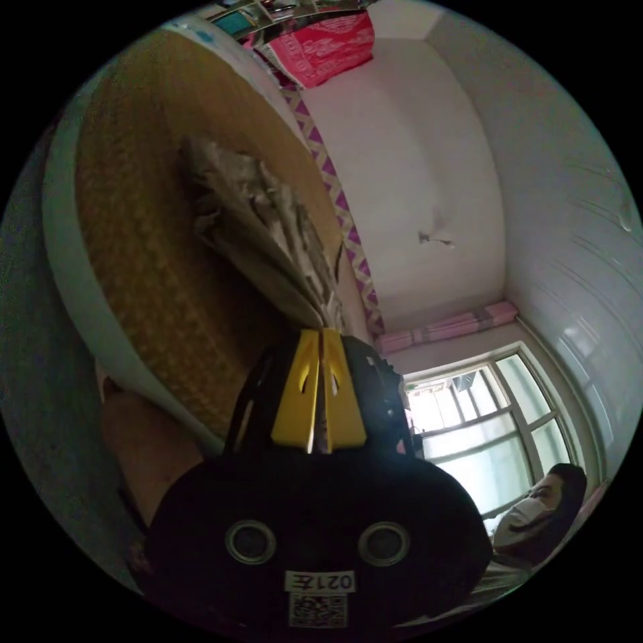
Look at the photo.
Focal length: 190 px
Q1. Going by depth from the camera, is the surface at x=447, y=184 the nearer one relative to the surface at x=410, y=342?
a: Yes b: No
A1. a

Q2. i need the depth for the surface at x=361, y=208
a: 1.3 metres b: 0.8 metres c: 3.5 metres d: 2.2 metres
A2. d

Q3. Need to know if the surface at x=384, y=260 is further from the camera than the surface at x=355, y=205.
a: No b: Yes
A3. b

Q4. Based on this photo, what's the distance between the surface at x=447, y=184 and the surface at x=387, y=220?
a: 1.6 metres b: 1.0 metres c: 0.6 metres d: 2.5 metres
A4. b

